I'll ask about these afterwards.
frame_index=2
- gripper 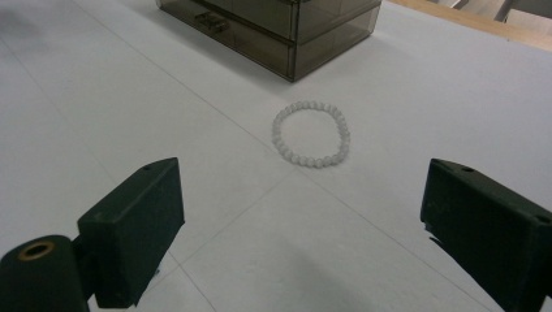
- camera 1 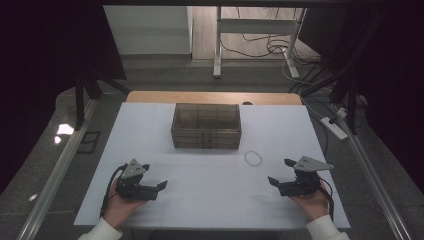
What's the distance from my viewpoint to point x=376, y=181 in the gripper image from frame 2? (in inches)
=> Roughly 7.2 in.
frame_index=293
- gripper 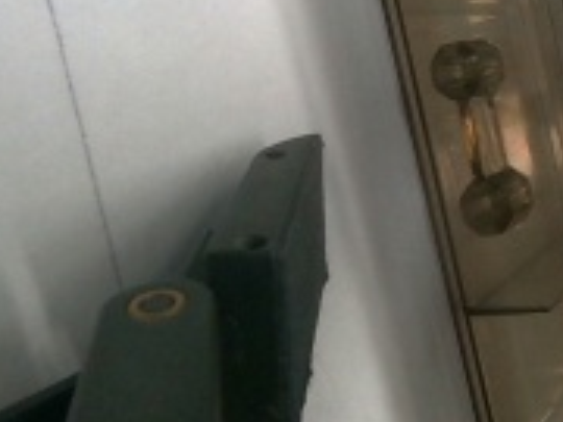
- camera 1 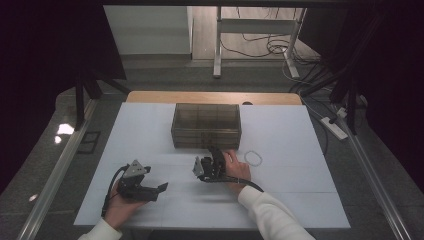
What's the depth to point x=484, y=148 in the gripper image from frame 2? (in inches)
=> Roughly 8.0 in.
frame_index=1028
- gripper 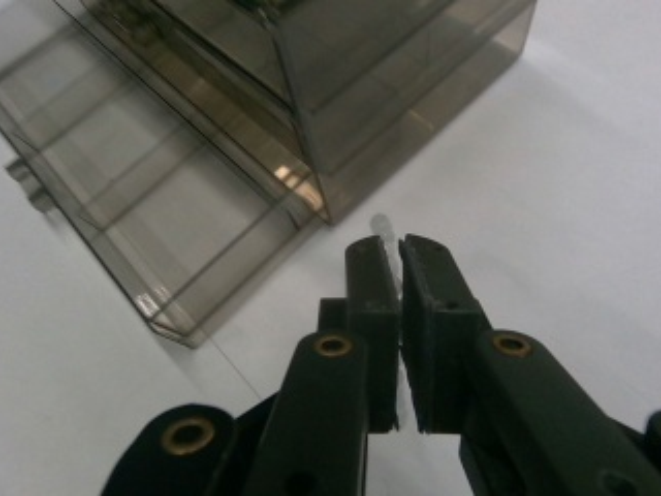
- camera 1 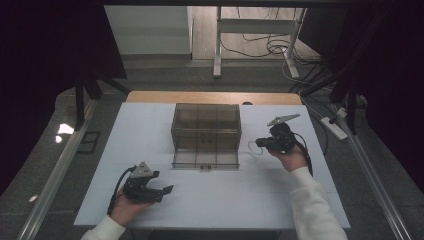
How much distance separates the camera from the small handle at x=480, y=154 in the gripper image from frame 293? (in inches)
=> Roughly 5.0 in.
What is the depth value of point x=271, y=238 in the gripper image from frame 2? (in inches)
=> Roughly 6.2 in.
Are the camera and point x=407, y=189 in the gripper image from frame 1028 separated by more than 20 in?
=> Nope.
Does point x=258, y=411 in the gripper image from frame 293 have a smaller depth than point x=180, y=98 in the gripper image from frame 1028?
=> Yep.
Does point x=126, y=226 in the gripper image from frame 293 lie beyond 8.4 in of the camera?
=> Nope.
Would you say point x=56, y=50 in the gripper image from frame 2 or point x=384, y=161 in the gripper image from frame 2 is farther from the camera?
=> Point x=56, y=50 in the gripper image from frame 2.
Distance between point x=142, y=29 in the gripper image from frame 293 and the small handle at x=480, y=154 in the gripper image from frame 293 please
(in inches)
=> Roughly 2.6 in.
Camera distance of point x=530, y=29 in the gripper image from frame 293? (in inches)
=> Roughly 4.5 in.
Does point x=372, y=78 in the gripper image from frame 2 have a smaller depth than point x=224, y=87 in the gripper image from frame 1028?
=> Nope.
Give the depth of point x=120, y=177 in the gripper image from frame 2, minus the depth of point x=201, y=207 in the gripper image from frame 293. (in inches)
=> 3.5 in.
